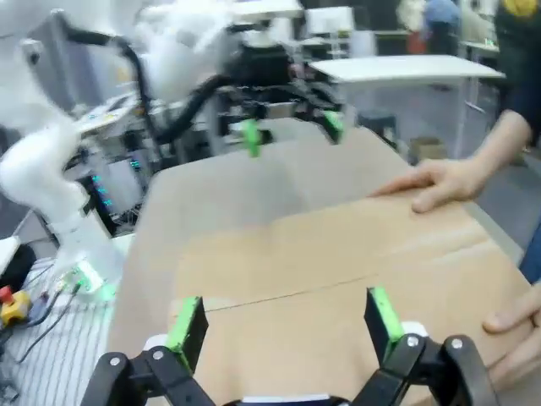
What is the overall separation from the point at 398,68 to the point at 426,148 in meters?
0.742

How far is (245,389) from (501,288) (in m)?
0.245

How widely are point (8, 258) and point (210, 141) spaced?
5.135ft

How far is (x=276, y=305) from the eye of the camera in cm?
26.7

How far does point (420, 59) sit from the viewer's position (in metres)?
1.728

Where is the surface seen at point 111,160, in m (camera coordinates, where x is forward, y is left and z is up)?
(1.985, 1.147, 0.347)

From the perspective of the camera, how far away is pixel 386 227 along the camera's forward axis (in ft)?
1.064

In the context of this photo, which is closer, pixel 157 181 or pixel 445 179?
pixel 445 179

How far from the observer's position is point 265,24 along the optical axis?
314 millimetres

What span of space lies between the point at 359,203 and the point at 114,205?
6.919 feet

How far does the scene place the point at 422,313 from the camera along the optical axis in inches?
9.01

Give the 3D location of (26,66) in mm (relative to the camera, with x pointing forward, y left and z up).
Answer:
(410, 472, 275)

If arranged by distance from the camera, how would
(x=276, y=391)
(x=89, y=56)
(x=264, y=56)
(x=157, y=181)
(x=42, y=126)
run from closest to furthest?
(x=276, y=391) → (x=264, y=56) → (x=42, y=126) → (x=157, y=181) → (x=89, y=56)

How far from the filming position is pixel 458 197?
33.4cm

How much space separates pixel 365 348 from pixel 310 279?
88 millimetres

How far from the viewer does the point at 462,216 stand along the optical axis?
1.024 feet

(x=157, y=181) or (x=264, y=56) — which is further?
(x=157, y=181)

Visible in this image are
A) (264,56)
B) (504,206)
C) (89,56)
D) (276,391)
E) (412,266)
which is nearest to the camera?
(276,391)

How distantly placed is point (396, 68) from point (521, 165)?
4.684 feet

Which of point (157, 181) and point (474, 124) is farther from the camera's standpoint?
point (474, 124)

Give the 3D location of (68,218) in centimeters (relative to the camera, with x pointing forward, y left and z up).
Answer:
(54.9, 42.7, -2.1)

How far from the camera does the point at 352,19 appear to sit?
4.577 m

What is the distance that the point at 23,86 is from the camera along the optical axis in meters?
0.411
